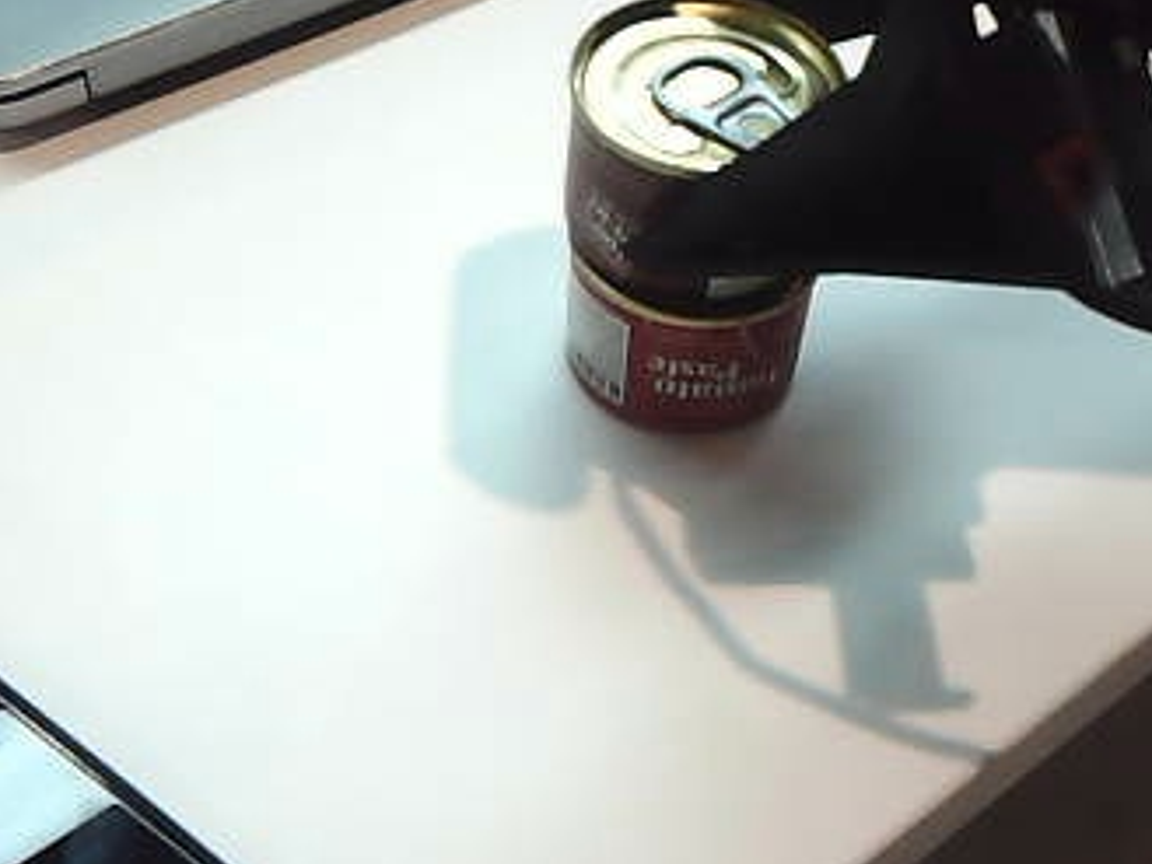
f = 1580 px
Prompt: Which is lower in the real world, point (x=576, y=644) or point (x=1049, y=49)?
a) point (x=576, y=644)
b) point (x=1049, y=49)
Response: a

